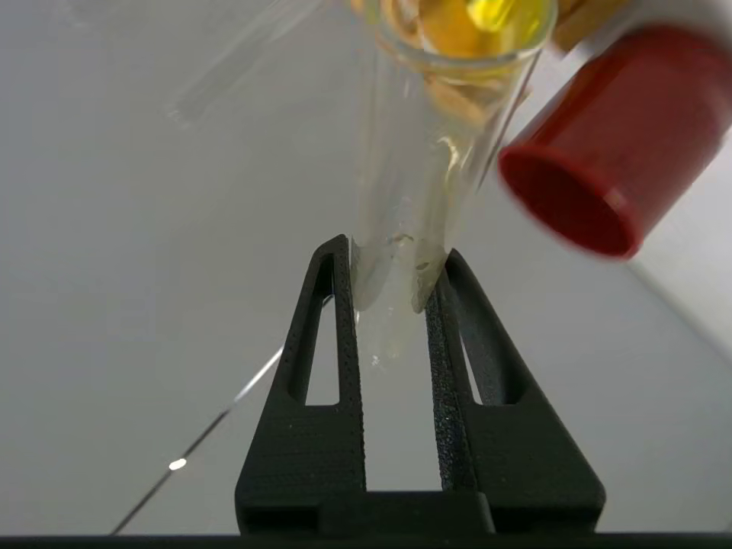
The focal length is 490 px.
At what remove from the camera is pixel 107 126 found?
418mm

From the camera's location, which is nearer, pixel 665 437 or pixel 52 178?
pixel 52 178

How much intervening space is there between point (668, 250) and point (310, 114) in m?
0.315

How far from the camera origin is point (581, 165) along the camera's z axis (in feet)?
0.695

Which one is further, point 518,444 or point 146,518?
point 146,518

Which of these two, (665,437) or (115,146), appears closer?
(115,146)

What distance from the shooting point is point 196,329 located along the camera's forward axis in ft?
1.420

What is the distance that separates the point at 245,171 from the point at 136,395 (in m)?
0.222

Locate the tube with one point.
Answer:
(428, 152)

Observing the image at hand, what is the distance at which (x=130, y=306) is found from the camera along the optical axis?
1.401 feet

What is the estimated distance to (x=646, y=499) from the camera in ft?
1.526

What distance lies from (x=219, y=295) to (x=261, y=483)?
0.382 meters

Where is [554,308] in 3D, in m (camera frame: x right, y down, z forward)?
(0.172, 0.031, 0.455)

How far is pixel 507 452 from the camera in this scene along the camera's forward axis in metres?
0.074

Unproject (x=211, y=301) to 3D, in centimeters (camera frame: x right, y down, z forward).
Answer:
(-13.8, 2.4, 43.3)

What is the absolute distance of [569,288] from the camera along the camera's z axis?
1.494ft

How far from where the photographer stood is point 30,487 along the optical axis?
1.399ft

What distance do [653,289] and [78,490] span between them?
1.818 feet
